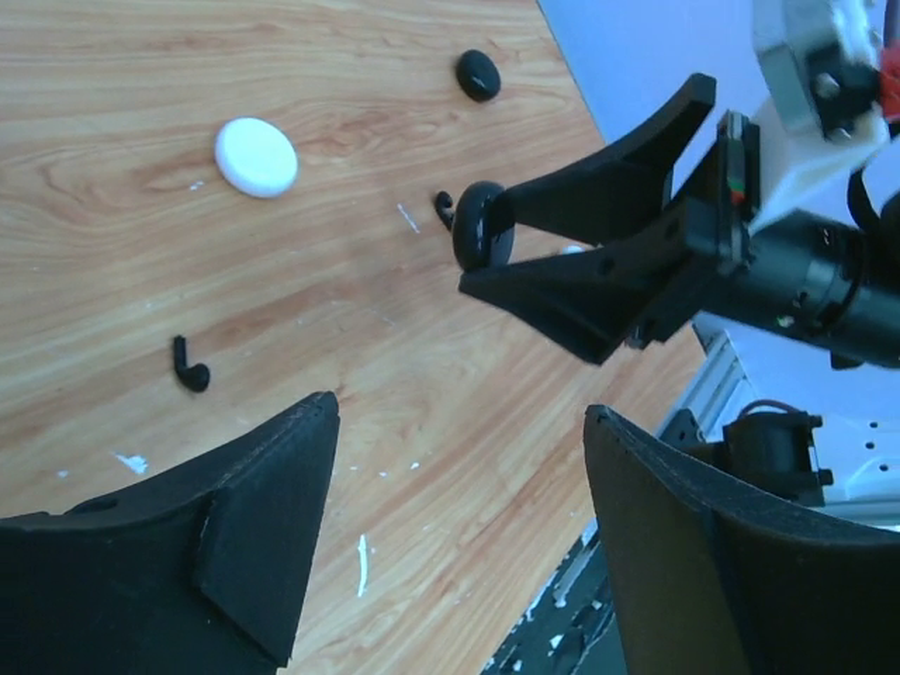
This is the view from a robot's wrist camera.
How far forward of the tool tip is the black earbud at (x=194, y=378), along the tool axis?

8.1 cm

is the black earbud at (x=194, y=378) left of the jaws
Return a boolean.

true

